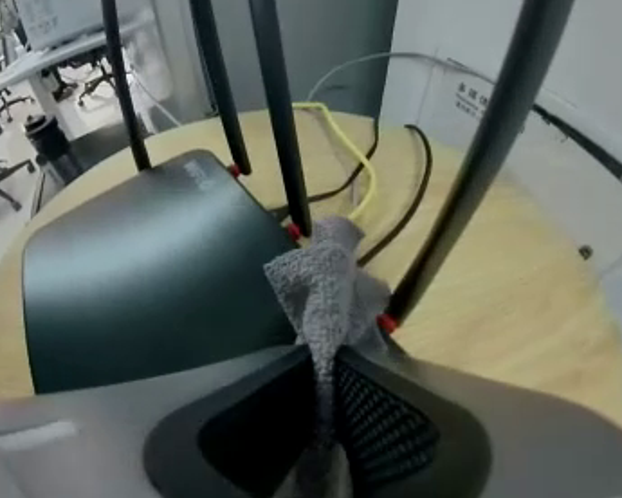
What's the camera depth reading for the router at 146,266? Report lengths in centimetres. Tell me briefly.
The camera is 15.2 centimetres from the router at 146,266.
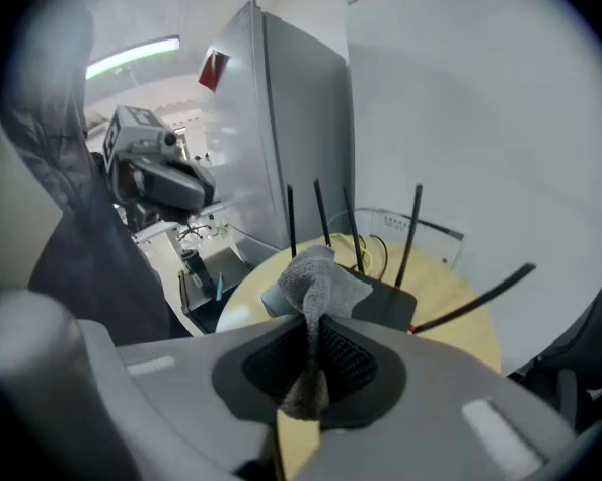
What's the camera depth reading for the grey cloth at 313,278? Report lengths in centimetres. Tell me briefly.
The camera is 10.9 centimetres from the grey cloth at 313,278.
